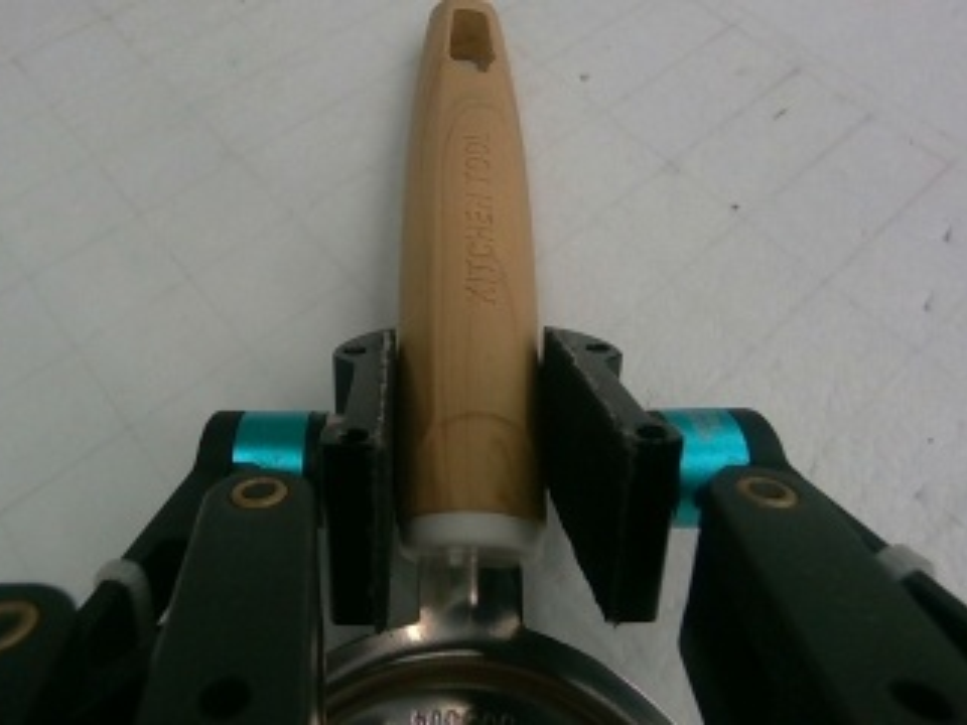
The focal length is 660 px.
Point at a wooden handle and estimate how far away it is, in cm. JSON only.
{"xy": [466, 406], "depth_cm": 8.5}
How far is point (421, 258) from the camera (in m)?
0.099
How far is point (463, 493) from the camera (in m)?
0.080
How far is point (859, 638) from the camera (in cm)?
4.8
